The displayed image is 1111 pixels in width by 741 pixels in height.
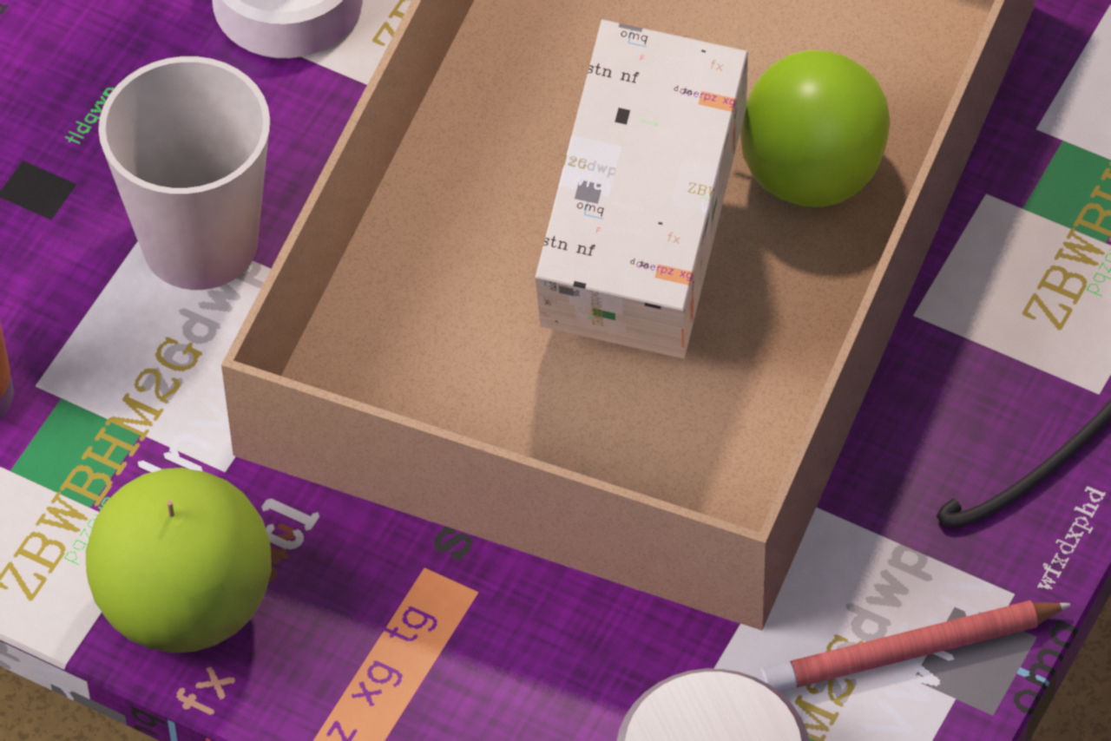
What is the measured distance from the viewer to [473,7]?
243.3cm

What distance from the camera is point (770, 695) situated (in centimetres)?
217.8

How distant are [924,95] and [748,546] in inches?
12.40

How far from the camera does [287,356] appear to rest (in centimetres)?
231.5

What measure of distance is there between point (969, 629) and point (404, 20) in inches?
15.61

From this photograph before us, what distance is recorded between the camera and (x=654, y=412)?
2300 mm

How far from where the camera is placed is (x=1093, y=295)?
7.662 feet

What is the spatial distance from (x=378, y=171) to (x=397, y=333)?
0.285 ft

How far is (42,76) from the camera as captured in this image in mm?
2418

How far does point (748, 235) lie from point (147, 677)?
36.2 centimetres

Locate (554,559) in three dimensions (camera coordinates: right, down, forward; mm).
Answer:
(-1, 86, 2257)

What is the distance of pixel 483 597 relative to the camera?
224.9cm

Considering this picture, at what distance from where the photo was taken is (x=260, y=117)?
2.292 m

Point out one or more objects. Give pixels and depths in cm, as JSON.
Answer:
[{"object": "cup", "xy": [189, 167], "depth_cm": 235.6}]

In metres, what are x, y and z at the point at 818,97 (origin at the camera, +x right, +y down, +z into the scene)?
(0.122, -0.126, 2.308)
